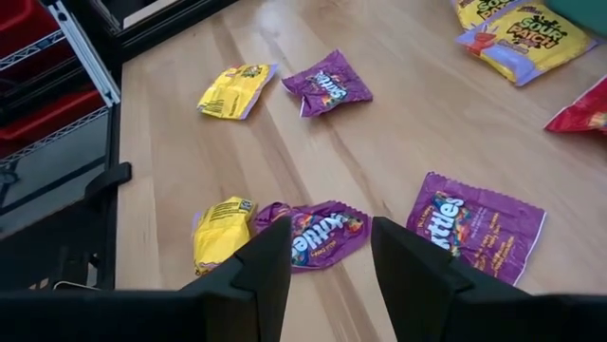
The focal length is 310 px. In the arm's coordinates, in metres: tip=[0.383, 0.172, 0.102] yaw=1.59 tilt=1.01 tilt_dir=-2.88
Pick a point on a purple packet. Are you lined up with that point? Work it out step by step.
Purple packet: at (477, 222)
Spot straight below the gripper: (384, 294)
Error right in the picture ≈ 0.065 m
Error up in the picture ≈ 0.036 m
Picture right, in the arm's axes = (cos(yaw), sin(yaw)) = (cos(1.59), sin(1.59)) = (-0.019, 1.000)
Picture up, in the arm's axes = (-sin(yaw), cos(yaw)) = (-1.000, -0.019)
Move = error right × picture right + error up × picture up = 0.065 × (-0.019, 1.000) + 0.036 × (-1.000, -0.019) = (-0.037, 0.064) m
Goal = tip + move = (0.383, 0.172) + (-0.037, 0.064) = (0.346, 0.236) m
Distance to move = √((-0.037)² + 0.064²) = 0.074 m
Lined up (within 0.02 m)? 0.074 ≥ 0.02, so no
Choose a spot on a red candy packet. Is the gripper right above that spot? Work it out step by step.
Red candy packet: at (582, 117)
Spot straight below the gripper: (384, 294)
Error right in the picture ≈ 0.149 m
Error up in the picture ≈ 0.102 m
Picture right, in the arm's axes = (cos(yaw), sin(yaw)) = (cos(1.59), sin(1.59)) = (-0.019, 1.000)
Picture up, in the arm's axes = (-sin(yaw), cos(yaw)) = (-1.000, -0.019)
Move = error right × picture right + error up × picture up = 0.149 × (-0.019, 1.000) + 0.102 × (-1.000, -0.019) = (-0.105, 0.147) m
Goal = tip + move = (0.383, 0.172) + (-0.105, 0.147) = (0.278, 0.319) m
Distance to move = √((-0.105)² + 0.147²) = 0.181 m
Lined up (within 0.02 m)? 0.181 ≥ 0.02, so no
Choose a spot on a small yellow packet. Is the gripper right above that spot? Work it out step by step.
Small yellow packet: at (222, 234)
Spot straight below the gripper: (384, 294)
Error right in the picture ≈ -0.102 m
Error up in the picture ≈ 0.042 m
Picture right, in the arm's axes = (cos(yaw), sin(yaw)) = (cos(1.59), sin(1.59)) = (-0.019, 1.000)
Picture up, in the arm's axes = (-sin(yaw), cos(yaw)) = (-1.000, -0.019)
Move = error right × picture right + error up × picture up = -0.102 × (-0.019, 1.000) + 0.042 × (-1.000, -0.019) = (-0.040, -0.103) m
Goal = tip + move = (0.383, 0.172) + (-0.040, -0.103) = (0.343, 0.069) m
Distance to move = √((-0.040)² + (-0.103)²) = 0.110 m
Lined up (within 0.02 m)? 0.110 ≥ 0.02, so no
